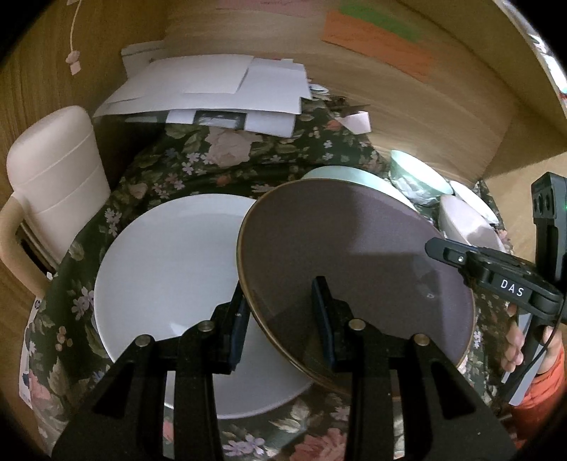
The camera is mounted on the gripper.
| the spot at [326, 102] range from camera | 24.7 cm |
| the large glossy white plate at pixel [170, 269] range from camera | 15.3 cm |
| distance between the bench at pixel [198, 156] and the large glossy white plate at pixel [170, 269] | 12.1 cm |
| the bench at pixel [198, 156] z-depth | 20.7 cm |
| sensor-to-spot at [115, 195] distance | 14.9 cm |
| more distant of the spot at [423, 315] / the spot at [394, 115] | The spot at [394, 115] |
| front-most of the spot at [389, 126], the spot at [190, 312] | The spot at [190, 312] |
